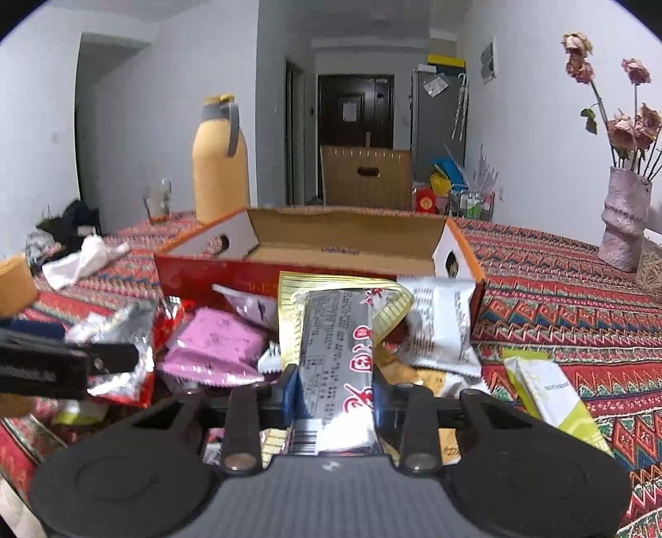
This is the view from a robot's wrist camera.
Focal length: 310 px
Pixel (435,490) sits 0.047 m from the camera.
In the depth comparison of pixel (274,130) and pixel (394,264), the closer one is pixel (394,264).
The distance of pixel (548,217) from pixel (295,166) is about 3.253 m.
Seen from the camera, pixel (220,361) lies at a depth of 0.192 m.
